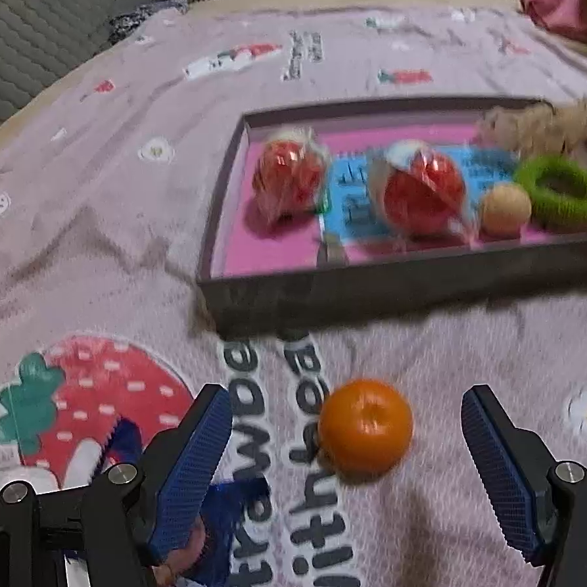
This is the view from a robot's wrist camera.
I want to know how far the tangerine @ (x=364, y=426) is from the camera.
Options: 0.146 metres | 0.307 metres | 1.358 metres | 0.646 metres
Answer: 0.146 metres
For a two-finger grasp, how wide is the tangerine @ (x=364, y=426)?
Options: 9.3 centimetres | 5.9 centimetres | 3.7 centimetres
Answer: 3.7 centimetres
